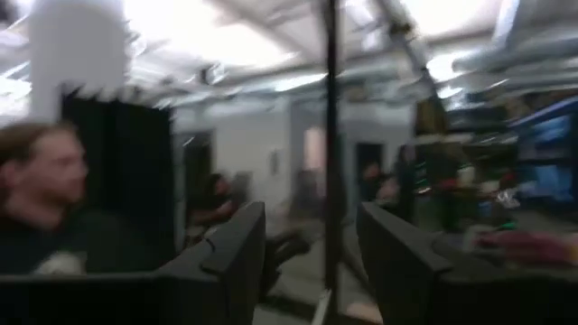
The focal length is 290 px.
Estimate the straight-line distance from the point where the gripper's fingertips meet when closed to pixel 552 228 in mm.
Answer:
1233

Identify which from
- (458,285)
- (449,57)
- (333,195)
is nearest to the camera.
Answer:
(458,285)

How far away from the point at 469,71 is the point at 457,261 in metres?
4.723

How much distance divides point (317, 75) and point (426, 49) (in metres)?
1.459

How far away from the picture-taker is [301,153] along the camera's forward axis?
14.147 feet

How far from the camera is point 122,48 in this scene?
6.156 feet

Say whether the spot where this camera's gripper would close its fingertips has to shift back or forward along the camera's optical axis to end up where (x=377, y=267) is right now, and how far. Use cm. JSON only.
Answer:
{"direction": "back", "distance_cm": 2.0}

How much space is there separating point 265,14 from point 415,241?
11.953 feet

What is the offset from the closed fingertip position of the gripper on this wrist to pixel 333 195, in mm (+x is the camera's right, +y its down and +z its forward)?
(117, 65, 684)

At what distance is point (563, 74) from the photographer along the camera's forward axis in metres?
3.627

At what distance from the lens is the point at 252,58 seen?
3.847 m

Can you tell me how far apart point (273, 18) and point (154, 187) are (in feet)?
9.300

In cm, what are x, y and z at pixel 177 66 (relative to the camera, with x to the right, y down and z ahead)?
(-141.7, -127.4, 378.9)

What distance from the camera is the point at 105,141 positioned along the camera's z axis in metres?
1.070

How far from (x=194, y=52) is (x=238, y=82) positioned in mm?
773

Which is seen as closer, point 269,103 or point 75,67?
point 75,67

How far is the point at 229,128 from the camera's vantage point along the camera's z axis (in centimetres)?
421.2

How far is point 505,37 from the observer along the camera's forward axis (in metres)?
3.552

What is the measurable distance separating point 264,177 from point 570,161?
3609mm

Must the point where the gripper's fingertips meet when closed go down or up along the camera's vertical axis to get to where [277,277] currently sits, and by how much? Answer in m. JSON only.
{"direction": "down", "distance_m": 0.359}

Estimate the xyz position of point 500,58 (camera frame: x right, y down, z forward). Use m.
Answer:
(2.801, -1.389, 3.792)

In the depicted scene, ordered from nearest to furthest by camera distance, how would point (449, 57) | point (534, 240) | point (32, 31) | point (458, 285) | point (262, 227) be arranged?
point (458, 285)
point (262, 227)
point (534, 240)
point (32, 31)
point (449, 57)

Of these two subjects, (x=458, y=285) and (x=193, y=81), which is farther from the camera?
(x=193, y=81)

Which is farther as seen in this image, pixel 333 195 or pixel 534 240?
pixel 534 240

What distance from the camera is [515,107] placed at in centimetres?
382.8

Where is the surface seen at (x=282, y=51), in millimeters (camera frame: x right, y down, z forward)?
(-57, -1469, 3786)

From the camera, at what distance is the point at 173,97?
4149 mm
